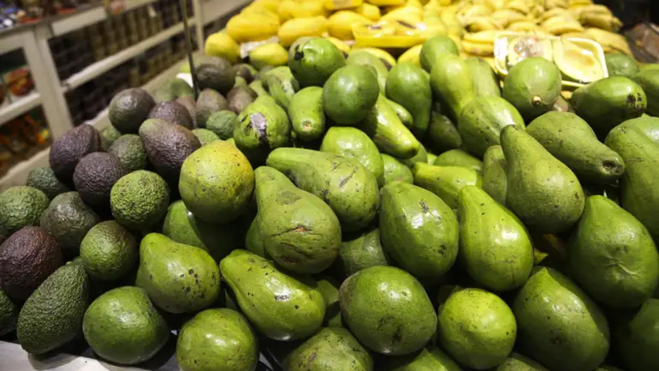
The speckled avocado skin @ (273, 297): how wide? No need to be exact. 7 cm, roughly.
what is distance between the pear-shaped avocado @ (331, 182) and the speckled avocado skin @ (273, 297)
No need to be exact. Roughly 16 cm.
What is the depth value of the pear-shaped avocado @ (331, 182)? No need to be exact. Roughly 64 cm from the viewpoint.
What would a ruler say the speckled avocado skin @ (273, 297) is, lengthwise? No need to be exact. Somewhere around 14 cm.
Could you tell me how long the pear-shaped avocado @ (331, 182) is in the real world? No need to be exact. Roughly 15 cm.
